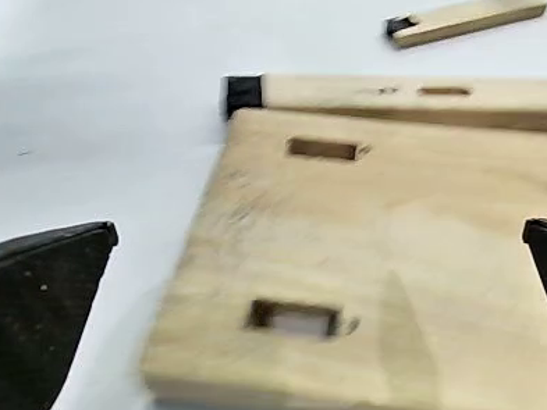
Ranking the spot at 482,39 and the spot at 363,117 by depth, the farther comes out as the spot at 482,39.
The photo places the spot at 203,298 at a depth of 166 millimetres.
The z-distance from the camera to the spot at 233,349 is 153 millimetres.
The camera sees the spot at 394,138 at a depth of 217 millimetres.
